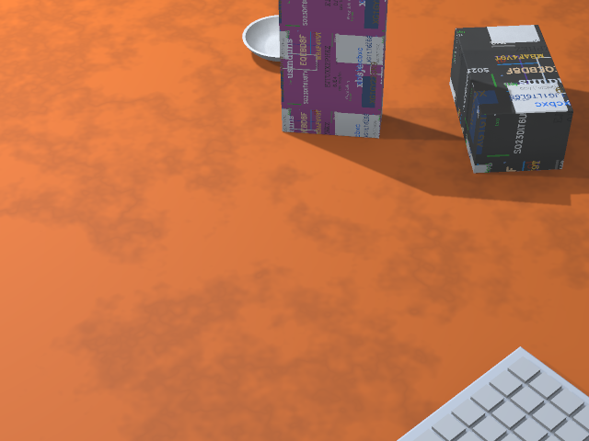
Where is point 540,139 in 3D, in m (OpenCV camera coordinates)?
(0.209, -0.069, 0.910)

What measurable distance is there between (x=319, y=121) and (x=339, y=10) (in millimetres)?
117

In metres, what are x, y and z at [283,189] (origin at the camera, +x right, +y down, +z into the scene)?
(-0.009, -0.026, 0.920)

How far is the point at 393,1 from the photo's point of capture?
3.761 feet

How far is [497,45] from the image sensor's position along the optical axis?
3.164 feet

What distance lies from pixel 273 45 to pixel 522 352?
45.5cm

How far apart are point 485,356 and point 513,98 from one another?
0.795 feet

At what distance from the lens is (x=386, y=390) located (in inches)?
29.80

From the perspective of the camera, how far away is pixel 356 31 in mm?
898

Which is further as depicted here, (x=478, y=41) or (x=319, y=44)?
(x=478, y=41)

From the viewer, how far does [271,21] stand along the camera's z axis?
1.094 meters

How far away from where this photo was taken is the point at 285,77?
939mm

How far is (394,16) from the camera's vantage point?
112.4cm

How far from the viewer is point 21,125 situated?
0.994 meters

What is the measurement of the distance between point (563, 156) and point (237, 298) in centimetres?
31.4

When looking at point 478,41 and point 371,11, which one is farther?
point 478,41

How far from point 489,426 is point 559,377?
0.070m

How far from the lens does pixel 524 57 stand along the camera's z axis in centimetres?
95.0

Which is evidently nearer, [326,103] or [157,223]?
[157,223]

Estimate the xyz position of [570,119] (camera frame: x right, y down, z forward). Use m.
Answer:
(0.231, -0.084, 0.897)

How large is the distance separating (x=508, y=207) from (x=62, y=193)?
380 millimetres
